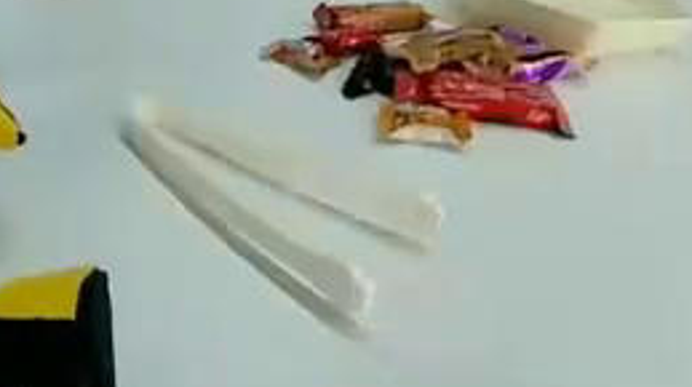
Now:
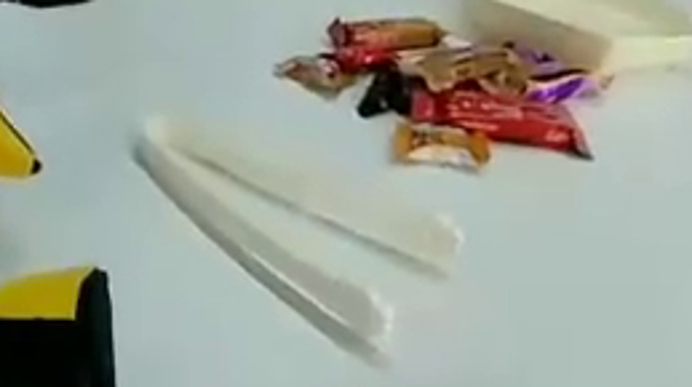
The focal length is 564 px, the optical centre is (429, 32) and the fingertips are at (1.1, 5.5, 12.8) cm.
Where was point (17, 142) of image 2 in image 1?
[3, 115]
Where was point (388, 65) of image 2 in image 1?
[373, 47]
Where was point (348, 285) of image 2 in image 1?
[334, 263]
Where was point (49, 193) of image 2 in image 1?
[38, 170]
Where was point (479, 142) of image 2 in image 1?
[462, 122]
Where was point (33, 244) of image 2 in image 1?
[22, 223]
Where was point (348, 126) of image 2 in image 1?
[333, 107]
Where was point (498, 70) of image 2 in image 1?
[482, 52]
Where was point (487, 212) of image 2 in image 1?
[471, 191]
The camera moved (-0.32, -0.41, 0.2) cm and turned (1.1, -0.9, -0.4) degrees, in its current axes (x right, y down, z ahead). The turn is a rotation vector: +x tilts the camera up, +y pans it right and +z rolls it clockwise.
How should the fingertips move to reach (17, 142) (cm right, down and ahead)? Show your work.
Match in image 1: (3, 115)
Lens distortion: too large to triangulate
Depth: about 13.9 cm
Right of the camera: about -12.8 cm
Down from the camera: about 3.4 cm
From the fingertips = (right, down, depth) - fingertips = (-12.8, 3.4, 13.9) - (1.1, 5.5, 12.8) = (-13.9, -2.1, 1.1) cm
Between the fingers? no
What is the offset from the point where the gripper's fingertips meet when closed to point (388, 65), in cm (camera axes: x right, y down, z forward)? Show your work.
Match in image 1: (373, 47)
Lens distortion: small
Corrected for the turn = (373, 47) rotated by (-1.1, 0.9, 0.4) degrees = (382, 57)
Disparity in y = 57 - 65 = -8 px, too small to triangulate
Depth: about 32.0 cm
Right of the camera = (x - centre x) * depth / focal length = (388 - 429) * 32.0 / 564 = -2.3 cm
Down from the camera = (y - centre y) * depth / focal length = (65 - 32) * 32.0 / 564 = 1.9 cm
From the fingertips = (right, down, depth) - fingertips = (-2.3, 1.9, 32.0) - (1.1, 5.5, 12.8) = (-3.4, -3.6, 19.2) cm
Between the fingers? no
